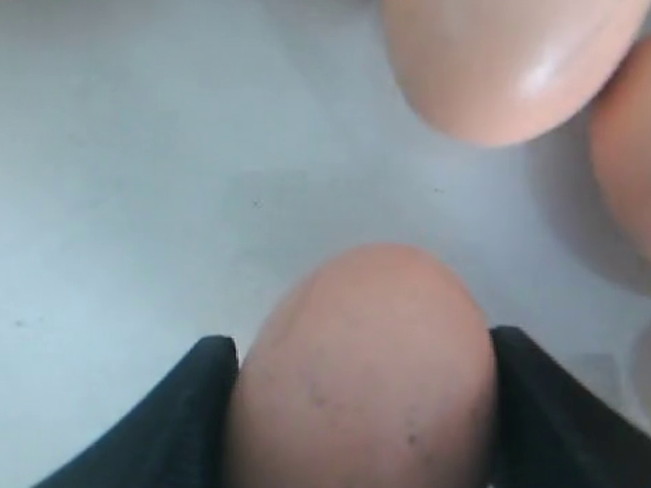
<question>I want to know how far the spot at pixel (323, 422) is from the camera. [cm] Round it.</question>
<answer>about 9 centimetres</answer>
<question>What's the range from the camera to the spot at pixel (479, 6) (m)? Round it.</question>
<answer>about 0.09 metres</answer>
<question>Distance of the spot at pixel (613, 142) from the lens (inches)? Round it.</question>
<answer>about 4 inches</answer>
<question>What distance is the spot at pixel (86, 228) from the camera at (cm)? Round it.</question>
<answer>about 14 centimetres</answer>
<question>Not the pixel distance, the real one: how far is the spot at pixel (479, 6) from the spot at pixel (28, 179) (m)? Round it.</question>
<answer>about 0.10 metres</answer>
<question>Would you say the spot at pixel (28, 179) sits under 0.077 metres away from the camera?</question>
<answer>no</answer>
